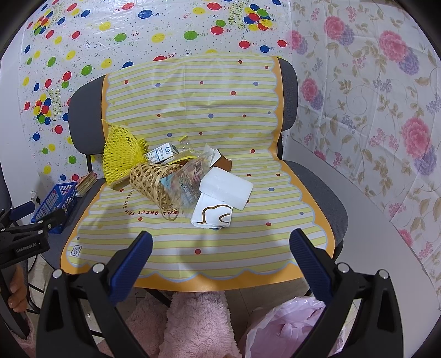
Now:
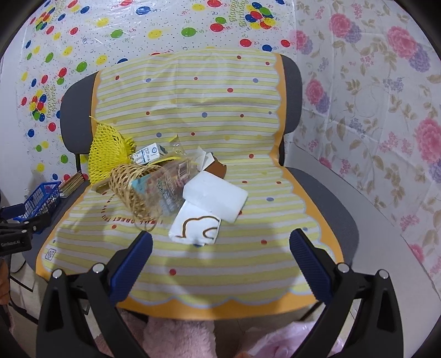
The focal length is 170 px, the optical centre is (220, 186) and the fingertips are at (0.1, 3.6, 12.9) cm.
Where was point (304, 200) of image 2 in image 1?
[300, 190]
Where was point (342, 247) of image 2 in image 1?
[333, 228]
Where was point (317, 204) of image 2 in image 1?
[312, 193]
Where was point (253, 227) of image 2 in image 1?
[259, 213]
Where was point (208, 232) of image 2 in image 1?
[223, 217]
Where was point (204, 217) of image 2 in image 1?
[219, 206]
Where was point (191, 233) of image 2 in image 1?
[210, 219]
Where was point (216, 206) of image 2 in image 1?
[228, 196]
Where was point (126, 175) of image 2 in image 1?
[150, 173]
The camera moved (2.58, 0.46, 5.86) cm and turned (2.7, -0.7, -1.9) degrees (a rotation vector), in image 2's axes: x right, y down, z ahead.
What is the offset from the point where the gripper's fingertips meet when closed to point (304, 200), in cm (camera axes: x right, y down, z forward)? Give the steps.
In image 1: (300, 190)
Lens distortion: small
Without the rotation = (300, 190) rotated by (-2.7, 0.7, 1.9) degrees = (302, 201)
Parallax in x = 302 − 304 = -2 px, too small to triangulate
Depth ≈ 31.8 cm
Right of the camera ≈ 17.3 cm
Down from the camera ≈ 3.1 cm
From the fingertips = (right, down, depth) − fingertips = (17.3, 3.1, 31.8) − (0.1, 3.6, 12.9) = (17.2, -0.5, 18.9) cm
Between the fingers? no
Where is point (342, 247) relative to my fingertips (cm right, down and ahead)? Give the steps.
In image 1: (333, 228)
Lens distortion: too large to triangulate
Depth ≈ 21.1 cm
Right of the camera ≈ 19.9 cm
Down from the camera ≈ 10.1 cm
From the fingertips = (right, down, depth) − fingertips = (19.9, 10.1, 21.1) − (0.1, 3.6, 12.9) = (19.8, 6.5, 8.2) cm
Between the fingers? no
